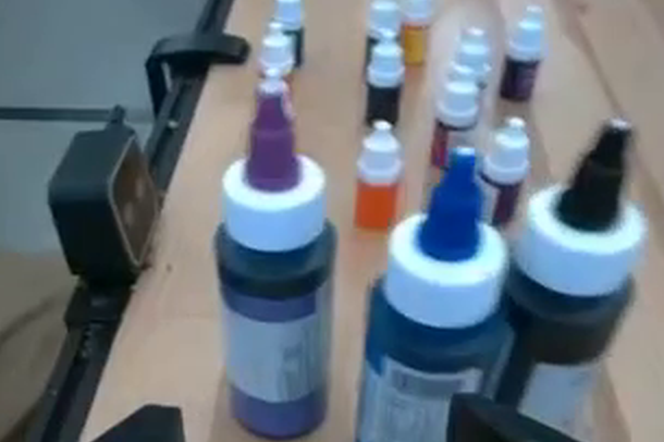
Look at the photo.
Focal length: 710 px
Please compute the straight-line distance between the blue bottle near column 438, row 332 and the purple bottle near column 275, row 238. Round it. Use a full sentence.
The 3D distance between the blue bottle near column 438, row 332 and the purple bottle near column 275, row 238 comes to 0.05 metres.
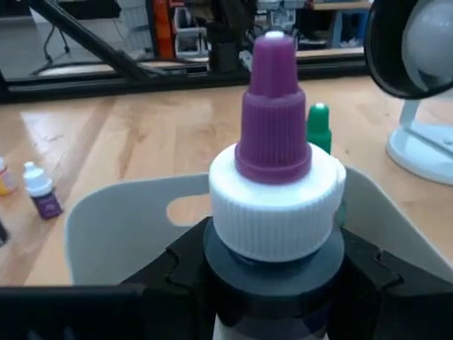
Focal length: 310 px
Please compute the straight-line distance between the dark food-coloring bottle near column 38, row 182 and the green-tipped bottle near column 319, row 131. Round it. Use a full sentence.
The 3D distance between the dark food-coloring bottle near column 38, row 182 and the green-tipped bottle near column 319, row 131 comes to 0.22 metres.
